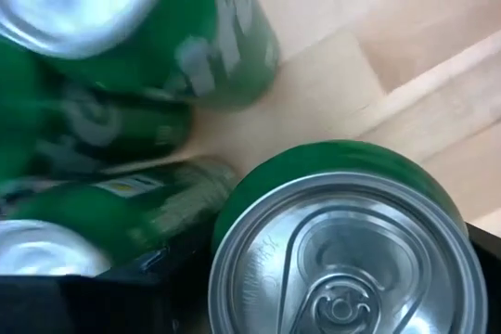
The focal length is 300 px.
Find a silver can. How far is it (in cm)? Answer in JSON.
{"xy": [347, 259], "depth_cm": 7.0}
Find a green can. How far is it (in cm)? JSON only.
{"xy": [168, 49], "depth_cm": 8.1}
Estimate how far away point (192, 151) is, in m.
0.205
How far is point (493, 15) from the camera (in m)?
0.169
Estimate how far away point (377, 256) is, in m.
0.070
